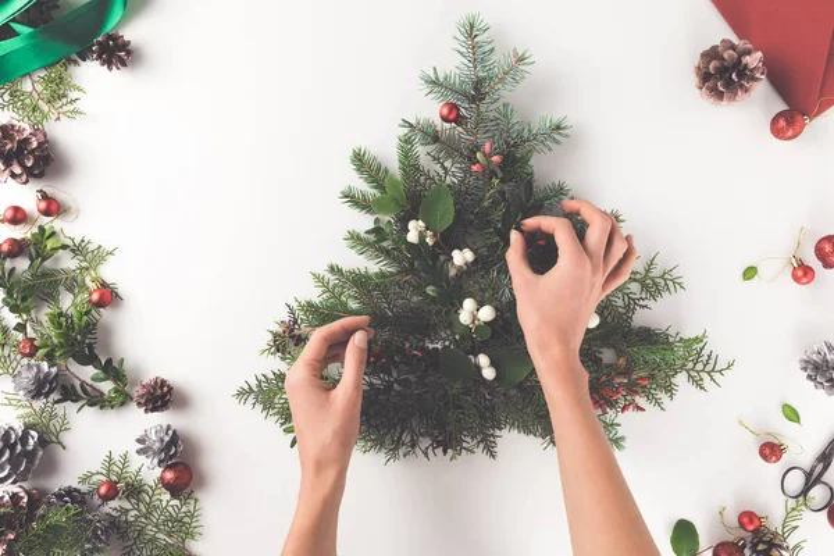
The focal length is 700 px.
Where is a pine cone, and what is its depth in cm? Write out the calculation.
Location: (729, 71)
Edge pixels: (698, 88), (762, 54)
Apparent size = √((762 - 698)² + (88 - 54)²) = 72 px
Actual size ≈ 6.0 cm
Depth = focal length × actual size / apparent size = 700 × 6.0 / 72 = 58.3 cm
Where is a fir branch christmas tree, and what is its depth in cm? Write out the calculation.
Location: (466, 282)
Edge pixels: (458, 24), (495, 453)
Apparent size = √((495 - 458)² + (453 - 24)²) = 431 px
Actual size ≈ 35.7 cm
Depth = focal length × actual size / apparent size = 700 × 35.7 / 431 = 58.0 cm
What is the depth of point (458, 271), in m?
0.581
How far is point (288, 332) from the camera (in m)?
0.596
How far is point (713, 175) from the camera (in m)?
0.615
